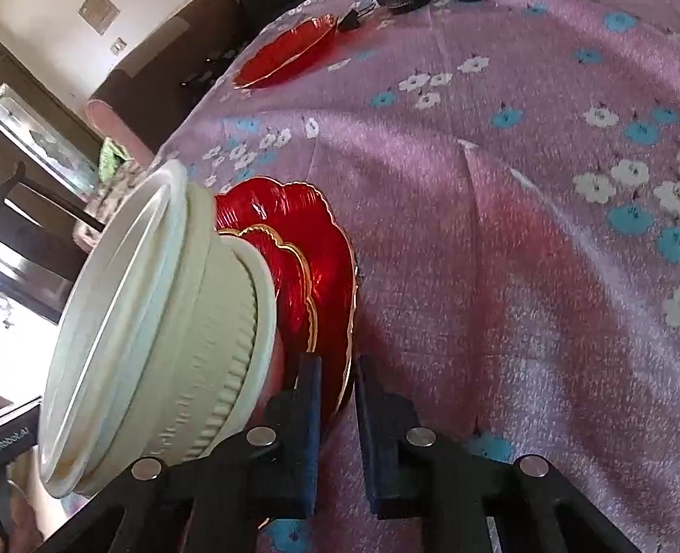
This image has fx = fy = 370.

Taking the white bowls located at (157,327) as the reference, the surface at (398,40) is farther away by nine inches.
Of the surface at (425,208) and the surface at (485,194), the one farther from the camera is the surface at (425,208).
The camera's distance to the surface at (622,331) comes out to four inches.
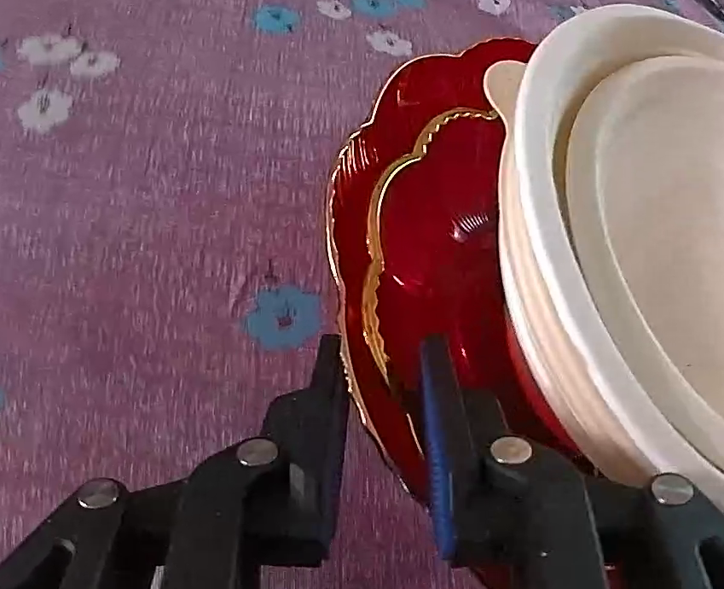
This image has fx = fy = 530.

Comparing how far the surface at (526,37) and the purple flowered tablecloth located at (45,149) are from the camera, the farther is the surface at (526,37).
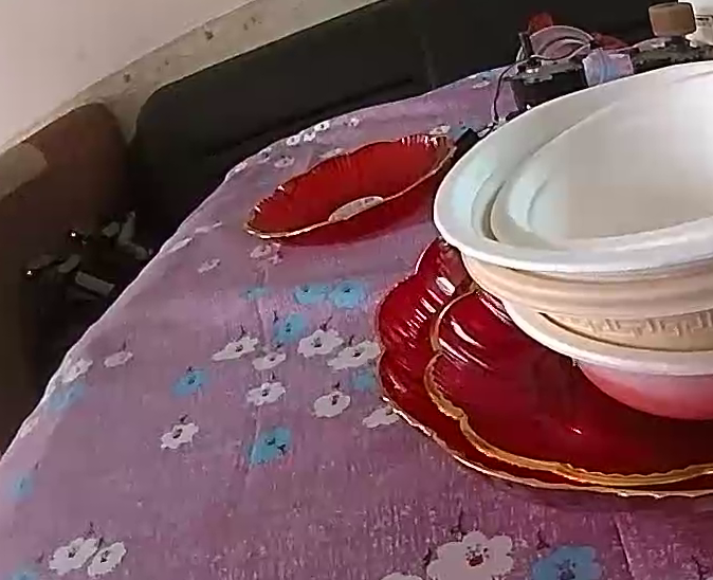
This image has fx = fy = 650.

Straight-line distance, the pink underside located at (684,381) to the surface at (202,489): eight inches.
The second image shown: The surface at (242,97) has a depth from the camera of seven inches.
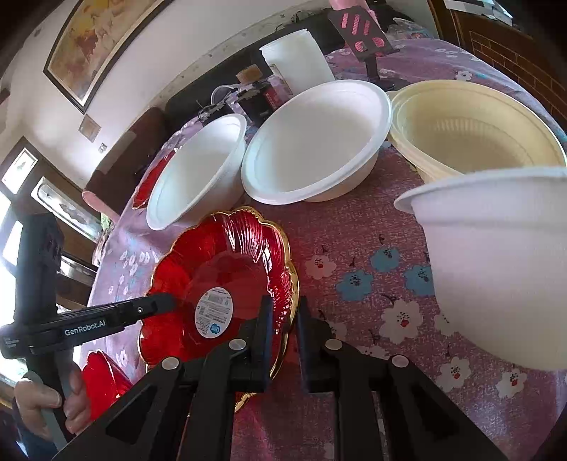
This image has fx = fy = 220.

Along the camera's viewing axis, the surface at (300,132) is seven inches out.
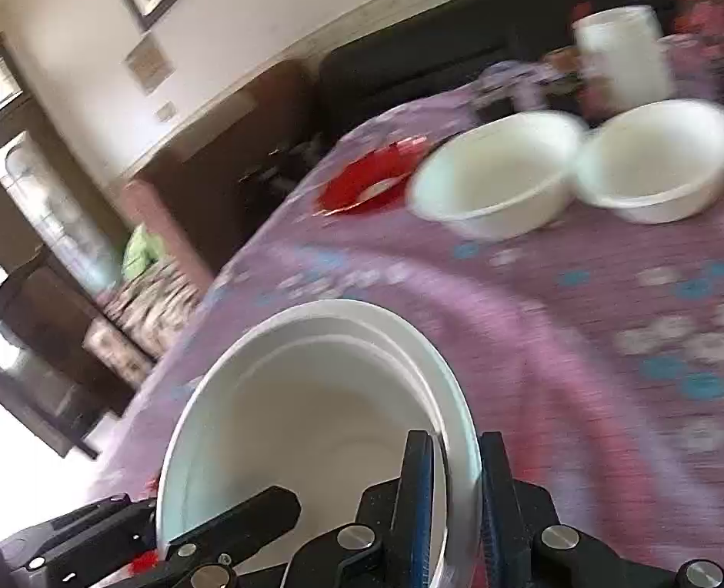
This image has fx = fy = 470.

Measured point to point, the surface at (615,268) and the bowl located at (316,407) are nine inches apart.
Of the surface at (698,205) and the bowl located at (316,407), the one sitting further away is the surface at (698,205).
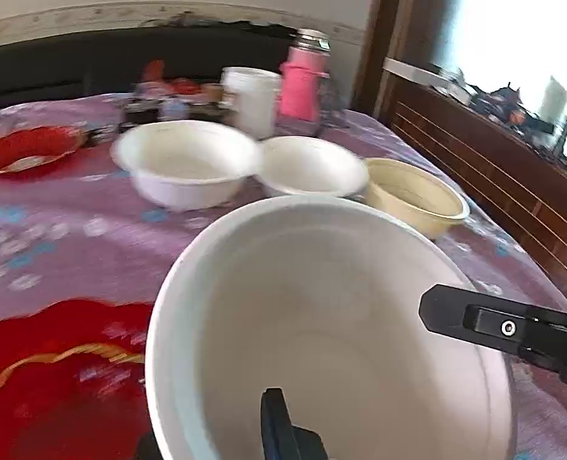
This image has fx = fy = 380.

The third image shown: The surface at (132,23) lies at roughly seventy-one inches from the camera.
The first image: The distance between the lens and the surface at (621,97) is six inches.
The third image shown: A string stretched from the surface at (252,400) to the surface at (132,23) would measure seventy-two inches.
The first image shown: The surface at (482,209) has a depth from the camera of seven inches.
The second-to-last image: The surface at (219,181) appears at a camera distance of sixty-two inches.
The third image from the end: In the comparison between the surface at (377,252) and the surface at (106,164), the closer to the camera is the surface at (377,252).
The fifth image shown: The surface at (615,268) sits eleven inches from the camera.
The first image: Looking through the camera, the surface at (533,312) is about five inches away.
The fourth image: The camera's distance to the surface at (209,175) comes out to ten inches.
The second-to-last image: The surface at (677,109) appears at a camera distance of twelve inches.
